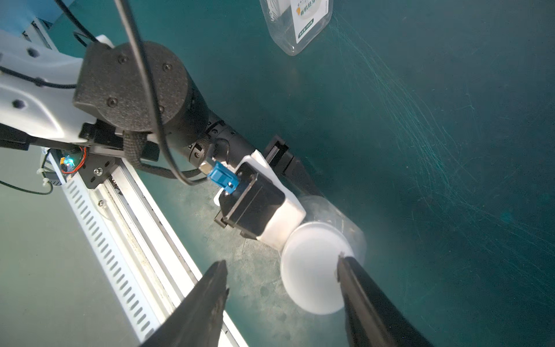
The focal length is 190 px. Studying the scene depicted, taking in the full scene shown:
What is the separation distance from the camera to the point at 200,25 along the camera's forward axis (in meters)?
0.35

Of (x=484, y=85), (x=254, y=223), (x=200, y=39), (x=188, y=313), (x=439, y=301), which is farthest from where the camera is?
(x=200, y=39)

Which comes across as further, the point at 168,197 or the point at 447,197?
the point at 168,197

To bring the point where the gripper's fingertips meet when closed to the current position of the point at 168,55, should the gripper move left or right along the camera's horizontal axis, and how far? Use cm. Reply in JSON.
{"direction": "left", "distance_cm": 7.6}

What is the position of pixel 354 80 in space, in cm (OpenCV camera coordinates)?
(11.1, -11.1, 28.2)

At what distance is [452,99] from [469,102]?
19 mm

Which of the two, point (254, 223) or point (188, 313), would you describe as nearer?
point (188, 313)

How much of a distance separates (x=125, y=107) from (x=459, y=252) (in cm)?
35.3

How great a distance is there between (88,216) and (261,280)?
12.55 inches

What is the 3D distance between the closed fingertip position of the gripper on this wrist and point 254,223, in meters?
0.03

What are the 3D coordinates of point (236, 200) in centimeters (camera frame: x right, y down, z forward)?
(-2.5, 2.1, 11.7)

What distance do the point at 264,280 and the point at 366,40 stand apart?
351 mm

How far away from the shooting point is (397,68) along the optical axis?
0.27m

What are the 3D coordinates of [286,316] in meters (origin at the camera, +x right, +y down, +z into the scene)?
(0.011, 0.187, 0.253)

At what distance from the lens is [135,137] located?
130 millimetres

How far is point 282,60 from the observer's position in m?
0.31

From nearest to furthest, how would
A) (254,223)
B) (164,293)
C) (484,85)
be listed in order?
(254,223) < (484,85) < (164,293)

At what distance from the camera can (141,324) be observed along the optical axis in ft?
0.94

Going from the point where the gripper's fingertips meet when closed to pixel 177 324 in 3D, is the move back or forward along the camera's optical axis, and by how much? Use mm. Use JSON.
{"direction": "back", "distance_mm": 36}

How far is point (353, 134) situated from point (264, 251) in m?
0.20

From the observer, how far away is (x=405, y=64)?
271 millimetres

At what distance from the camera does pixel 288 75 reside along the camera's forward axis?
0.30 m

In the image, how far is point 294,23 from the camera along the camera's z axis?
25.1cm

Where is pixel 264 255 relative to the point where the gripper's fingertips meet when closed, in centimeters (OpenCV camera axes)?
(-2.0, 6.9, 17.5)

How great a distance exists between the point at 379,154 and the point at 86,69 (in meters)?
0.30

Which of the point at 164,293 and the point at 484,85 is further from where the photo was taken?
the point at 164,293

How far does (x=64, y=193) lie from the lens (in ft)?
1.15
